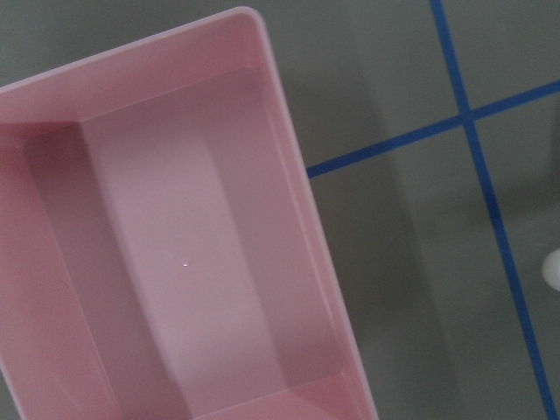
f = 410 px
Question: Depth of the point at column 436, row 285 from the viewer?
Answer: 38.6 cm

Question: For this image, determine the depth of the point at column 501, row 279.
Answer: 38.6 cm

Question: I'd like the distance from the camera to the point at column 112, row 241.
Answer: 37.9 cm

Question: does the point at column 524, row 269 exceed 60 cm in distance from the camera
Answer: no

